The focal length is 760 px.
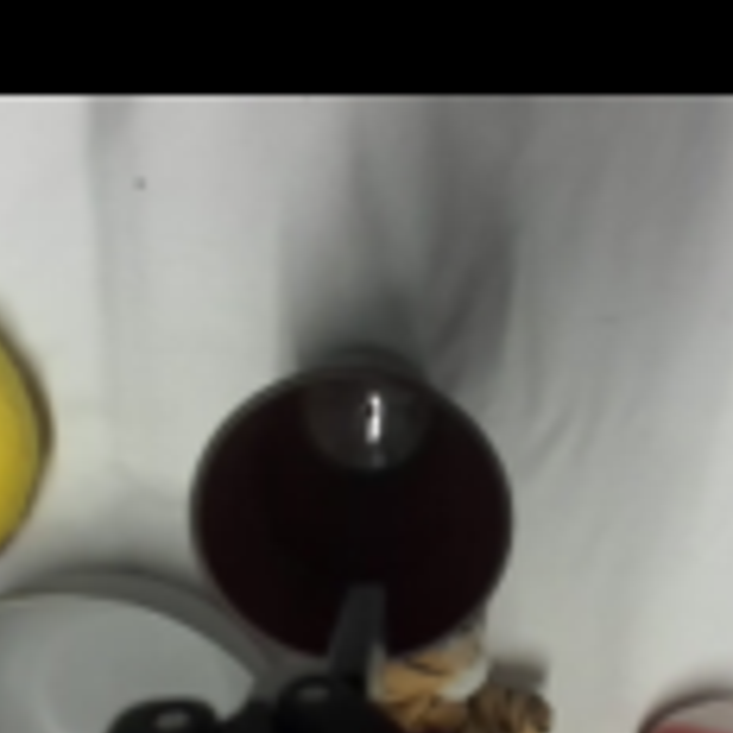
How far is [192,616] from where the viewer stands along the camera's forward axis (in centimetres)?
32.3

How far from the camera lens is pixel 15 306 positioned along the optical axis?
34.4 cm

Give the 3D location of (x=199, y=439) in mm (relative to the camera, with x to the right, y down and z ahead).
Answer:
(-74, 33, 351)

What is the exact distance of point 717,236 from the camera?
321 mm

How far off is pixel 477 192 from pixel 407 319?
2.29 inches

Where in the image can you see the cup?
(350, 521)

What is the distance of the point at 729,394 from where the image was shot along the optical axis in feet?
1.094

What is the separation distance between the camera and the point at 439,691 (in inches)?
12.41

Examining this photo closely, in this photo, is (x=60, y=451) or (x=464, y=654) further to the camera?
(x=60, y=451)

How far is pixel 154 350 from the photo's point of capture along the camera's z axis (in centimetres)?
34.4

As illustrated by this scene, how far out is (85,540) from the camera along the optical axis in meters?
0.363

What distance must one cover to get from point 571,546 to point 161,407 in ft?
0.651

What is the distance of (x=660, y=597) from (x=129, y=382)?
0.879 feet

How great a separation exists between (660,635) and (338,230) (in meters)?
0.249

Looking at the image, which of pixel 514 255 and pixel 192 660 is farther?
pixel 192 660

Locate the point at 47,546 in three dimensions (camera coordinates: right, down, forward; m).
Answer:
(-0.147, 0.085, 0.365)

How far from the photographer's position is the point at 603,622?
358 millimetres
